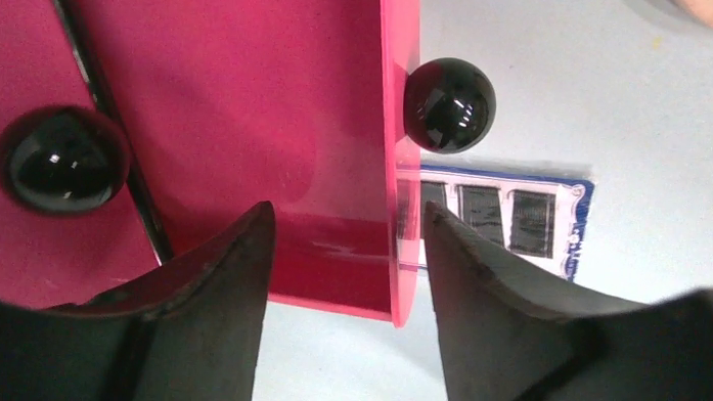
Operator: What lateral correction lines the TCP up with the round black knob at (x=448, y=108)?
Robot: 1.2 inches right
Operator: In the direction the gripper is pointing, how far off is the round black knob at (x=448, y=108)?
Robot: approx. 0.6 inches
